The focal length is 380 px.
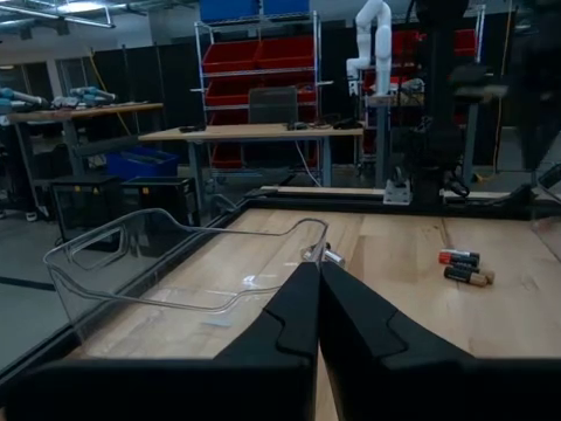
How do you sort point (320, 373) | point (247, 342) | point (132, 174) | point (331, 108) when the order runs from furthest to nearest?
1. point (331, 108)
2. point (132, 174)
3. point (320, 373)
4. point (247, 342)

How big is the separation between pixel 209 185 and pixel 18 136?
171.6cm

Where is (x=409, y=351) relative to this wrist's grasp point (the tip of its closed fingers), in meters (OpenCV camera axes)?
(0.010, 0.002, -0.051)

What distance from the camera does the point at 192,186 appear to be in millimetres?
2689

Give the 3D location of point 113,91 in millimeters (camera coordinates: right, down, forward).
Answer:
(-1911, -1361, 4333)

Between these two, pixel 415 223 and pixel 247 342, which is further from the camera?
pixel 415 223

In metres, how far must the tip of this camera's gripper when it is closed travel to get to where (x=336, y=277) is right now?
0.018

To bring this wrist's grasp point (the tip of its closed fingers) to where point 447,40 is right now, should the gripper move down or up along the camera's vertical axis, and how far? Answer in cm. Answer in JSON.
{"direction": "up", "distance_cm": 30.6}

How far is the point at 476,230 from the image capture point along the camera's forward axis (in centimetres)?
64.2

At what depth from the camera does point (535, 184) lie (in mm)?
653

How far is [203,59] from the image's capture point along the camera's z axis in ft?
12.310

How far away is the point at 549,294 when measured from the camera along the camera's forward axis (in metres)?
0.444

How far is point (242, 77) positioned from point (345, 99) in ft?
3.364

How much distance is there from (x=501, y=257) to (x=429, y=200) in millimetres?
211

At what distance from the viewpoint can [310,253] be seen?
57.7cm

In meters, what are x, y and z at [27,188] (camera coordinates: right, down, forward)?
(-2.325, -0.199, 3.452)

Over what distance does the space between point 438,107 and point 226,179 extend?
3.275 m

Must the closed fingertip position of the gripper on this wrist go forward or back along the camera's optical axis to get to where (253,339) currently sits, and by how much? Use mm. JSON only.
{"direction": "back", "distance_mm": 47}

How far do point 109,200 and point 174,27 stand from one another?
9.968 feet

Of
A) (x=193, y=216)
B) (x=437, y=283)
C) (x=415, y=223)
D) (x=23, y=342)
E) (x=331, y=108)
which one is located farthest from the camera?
(x=331, y=108)

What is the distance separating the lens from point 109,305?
1.482ft

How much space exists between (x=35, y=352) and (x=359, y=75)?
2.609 metres

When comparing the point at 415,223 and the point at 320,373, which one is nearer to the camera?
the point at 320,373

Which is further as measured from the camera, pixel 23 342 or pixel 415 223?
pixel 23 342

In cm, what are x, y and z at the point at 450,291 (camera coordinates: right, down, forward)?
(20.9, 10.0, 46.2)

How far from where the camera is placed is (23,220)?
3.541 m

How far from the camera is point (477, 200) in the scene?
0.728m
